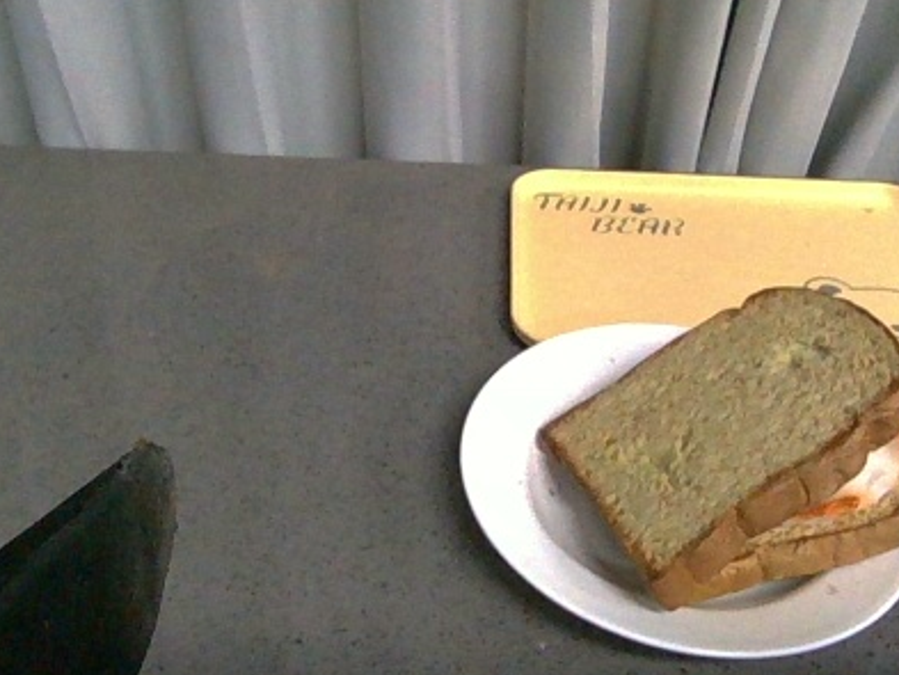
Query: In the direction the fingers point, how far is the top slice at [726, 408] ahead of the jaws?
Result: 227 mm
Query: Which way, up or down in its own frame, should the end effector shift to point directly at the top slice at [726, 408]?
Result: down
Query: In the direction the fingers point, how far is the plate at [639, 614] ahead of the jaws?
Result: 158 mm
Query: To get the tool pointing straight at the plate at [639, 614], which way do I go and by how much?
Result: right 62 mm, then down 210 mm
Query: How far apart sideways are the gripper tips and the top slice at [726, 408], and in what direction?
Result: right 106 mm
